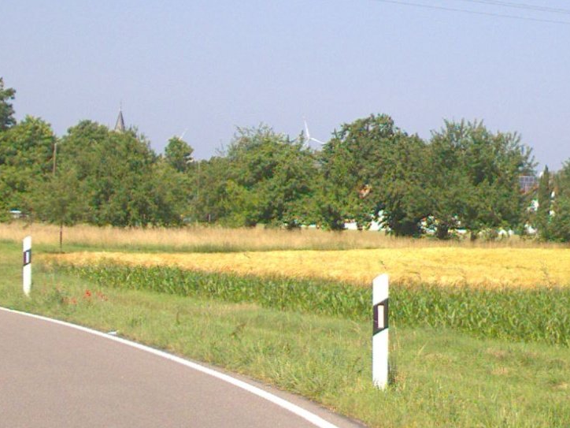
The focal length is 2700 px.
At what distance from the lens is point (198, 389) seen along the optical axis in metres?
23.6

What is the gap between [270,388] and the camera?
23603 mm

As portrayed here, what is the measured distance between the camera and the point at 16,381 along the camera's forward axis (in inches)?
971

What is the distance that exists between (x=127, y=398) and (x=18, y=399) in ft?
2.95

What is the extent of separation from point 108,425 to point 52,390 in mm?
3894

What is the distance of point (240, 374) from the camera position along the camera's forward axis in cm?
2583

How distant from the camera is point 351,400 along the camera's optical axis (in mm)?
21404

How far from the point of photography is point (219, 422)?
19781 mm

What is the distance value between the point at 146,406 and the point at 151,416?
1.07m

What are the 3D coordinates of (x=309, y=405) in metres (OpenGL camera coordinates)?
(0.19, -1.51, -21.52)

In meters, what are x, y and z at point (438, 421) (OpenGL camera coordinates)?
(1.07, -1.44, -18.81)

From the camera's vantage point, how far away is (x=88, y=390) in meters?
23.5

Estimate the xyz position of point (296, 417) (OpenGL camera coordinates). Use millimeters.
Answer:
(84, -1526, -20394)

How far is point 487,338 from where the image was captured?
4689cm

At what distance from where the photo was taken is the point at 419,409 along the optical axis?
19.8m
